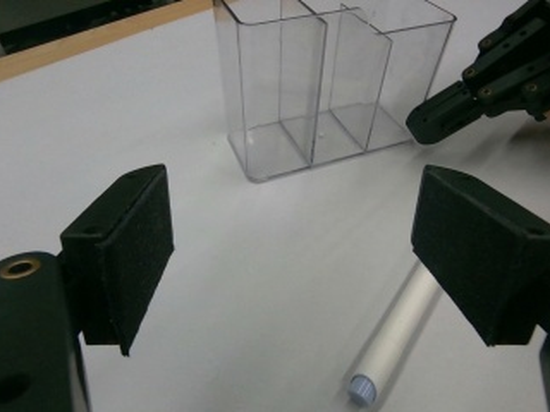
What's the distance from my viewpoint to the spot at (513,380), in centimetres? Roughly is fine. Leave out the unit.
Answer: 16
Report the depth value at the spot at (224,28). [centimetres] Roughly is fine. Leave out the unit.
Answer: 20
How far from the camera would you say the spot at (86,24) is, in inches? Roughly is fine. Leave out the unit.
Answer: 70
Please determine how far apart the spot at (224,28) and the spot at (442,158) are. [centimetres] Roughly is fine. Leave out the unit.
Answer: 17
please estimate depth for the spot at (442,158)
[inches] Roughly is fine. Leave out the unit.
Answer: 10
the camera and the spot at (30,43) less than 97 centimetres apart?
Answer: no
